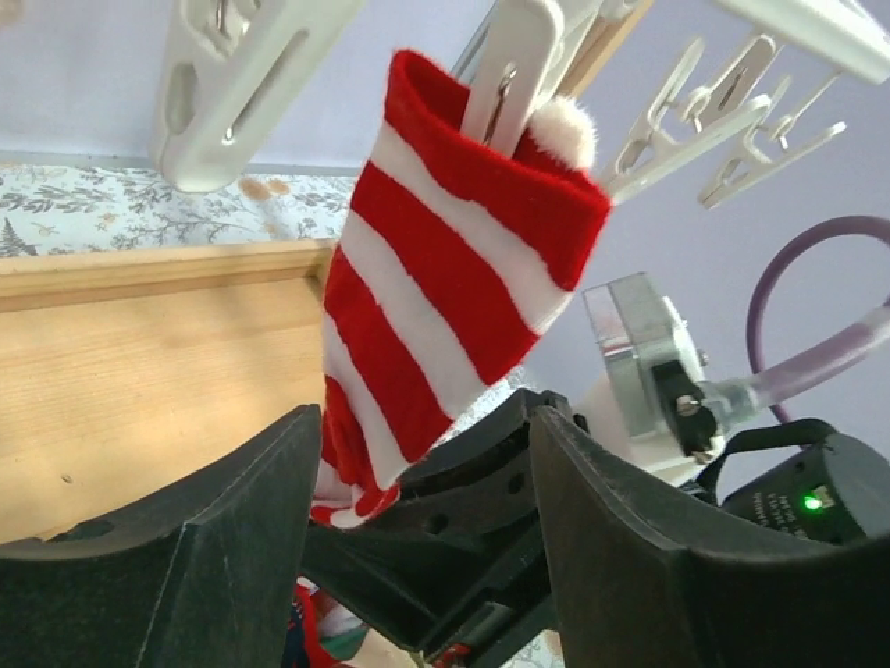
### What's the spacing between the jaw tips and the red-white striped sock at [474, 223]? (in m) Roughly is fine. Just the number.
0.05

